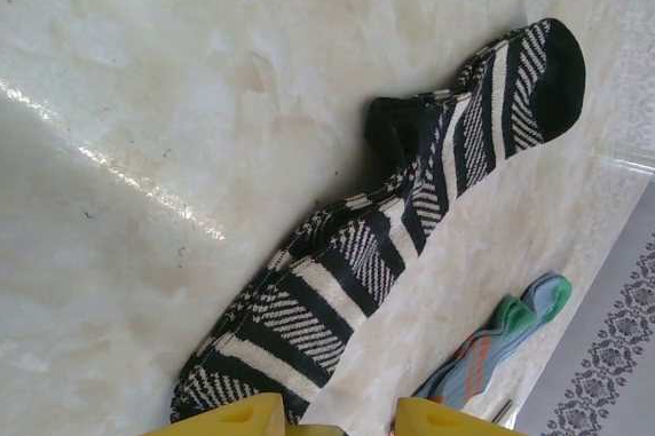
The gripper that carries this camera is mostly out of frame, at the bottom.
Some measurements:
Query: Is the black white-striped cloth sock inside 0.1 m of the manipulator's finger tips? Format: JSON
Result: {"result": false}
